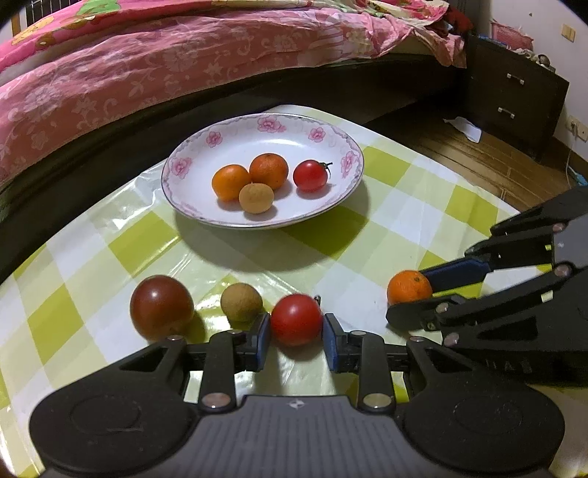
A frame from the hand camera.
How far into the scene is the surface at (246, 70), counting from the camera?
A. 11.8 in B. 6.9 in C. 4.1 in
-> A
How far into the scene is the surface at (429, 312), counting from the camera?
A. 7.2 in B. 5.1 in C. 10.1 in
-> B
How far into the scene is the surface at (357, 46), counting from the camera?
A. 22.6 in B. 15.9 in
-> B
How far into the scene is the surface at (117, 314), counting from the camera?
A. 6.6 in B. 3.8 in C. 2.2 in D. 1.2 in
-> A
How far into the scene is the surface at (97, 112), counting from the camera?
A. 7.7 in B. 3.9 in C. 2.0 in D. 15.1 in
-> A
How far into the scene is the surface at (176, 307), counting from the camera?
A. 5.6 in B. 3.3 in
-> A
